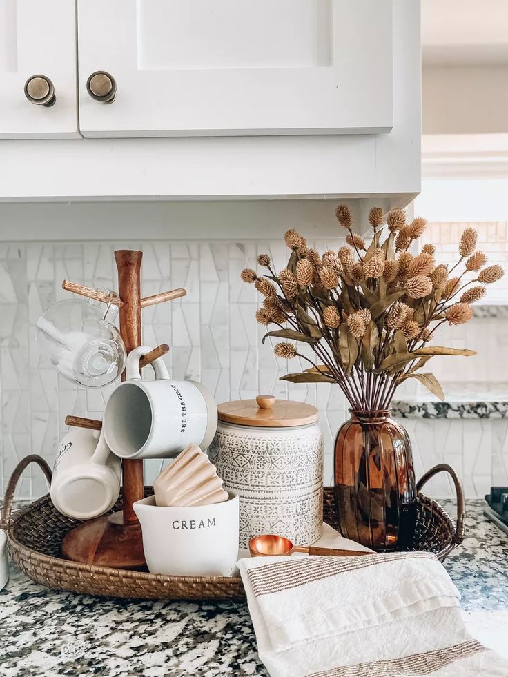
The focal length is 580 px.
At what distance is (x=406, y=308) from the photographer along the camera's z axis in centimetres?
79

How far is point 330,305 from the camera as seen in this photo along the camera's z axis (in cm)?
86

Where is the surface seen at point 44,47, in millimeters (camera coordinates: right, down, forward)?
(-282, -391, 785)

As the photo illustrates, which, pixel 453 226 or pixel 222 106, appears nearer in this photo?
pixel 222 106

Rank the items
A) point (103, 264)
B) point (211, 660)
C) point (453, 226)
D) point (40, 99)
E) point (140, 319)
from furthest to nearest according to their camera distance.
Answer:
point (453, 226) > point (103, 264) > point (140, 319) > point (40, 99) > point (211, 660)

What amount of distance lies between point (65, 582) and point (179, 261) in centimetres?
65

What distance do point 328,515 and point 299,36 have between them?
772 millimetres

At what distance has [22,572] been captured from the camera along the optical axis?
0.88 metres

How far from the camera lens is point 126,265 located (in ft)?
2.97

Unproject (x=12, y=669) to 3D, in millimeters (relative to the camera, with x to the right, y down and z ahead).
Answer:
(-257, 352, 620)

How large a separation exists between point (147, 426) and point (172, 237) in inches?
17.2

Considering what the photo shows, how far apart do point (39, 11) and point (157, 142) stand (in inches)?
9.0

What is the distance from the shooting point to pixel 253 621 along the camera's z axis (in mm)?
651

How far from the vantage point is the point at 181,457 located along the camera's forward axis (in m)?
0.79

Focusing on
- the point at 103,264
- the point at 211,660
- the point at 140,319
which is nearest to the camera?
the point at 211,660

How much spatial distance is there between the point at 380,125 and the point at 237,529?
1.89 ft

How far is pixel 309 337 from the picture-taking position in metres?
0.89

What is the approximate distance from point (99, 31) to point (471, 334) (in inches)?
40.4

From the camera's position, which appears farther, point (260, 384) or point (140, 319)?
point (260, 384)

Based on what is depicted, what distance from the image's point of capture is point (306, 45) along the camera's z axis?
2.57ft

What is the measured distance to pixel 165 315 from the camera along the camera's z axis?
3.94 ft

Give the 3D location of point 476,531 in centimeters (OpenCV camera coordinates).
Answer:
(39, 34, 103)
